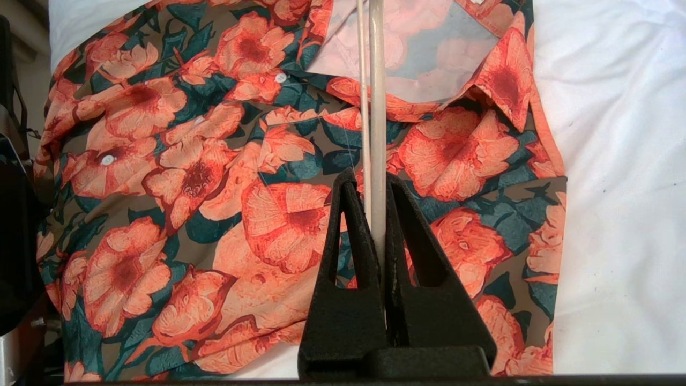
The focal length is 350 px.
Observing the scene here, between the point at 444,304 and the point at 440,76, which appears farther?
the point at 440,76

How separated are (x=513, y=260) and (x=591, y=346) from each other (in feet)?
0.232

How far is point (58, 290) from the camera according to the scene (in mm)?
363

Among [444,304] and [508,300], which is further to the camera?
[508,300]

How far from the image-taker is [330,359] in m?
0.066

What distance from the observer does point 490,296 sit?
0.241m

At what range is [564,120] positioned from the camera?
0.960ft

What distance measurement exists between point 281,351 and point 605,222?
26.4 centimetres

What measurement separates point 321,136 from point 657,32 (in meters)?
0.317

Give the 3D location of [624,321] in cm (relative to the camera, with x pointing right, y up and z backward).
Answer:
(18.6, -8.5, -22.6)

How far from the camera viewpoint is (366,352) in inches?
2.63

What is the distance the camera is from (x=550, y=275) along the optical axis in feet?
0.749

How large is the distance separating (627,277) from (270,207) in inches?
10.88

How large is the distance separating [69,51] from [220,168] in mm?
325

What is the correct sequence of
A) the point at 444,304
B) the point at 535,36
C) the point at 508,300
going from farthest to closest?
the point at 535,36 → the point at 508,300 → the point at 444,304

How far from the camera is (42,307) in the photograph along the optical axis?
37.9cm

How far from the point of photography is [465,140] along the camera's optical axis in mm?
303

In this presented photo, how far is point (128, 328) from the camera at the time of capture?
294 mm

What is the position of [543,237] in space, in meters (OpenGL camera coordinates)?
(0.141, -0.030, -0.241)

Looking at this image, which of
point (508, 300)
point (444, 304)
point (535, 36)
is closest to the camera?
point (444, 304)

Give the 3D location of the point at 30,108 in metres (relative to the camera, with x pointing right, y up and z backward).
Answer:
(-0.462, 0.127, -0.507)

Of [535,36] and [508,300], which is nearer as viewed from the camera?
[508,300]

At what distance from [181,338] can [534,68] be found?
386 mm
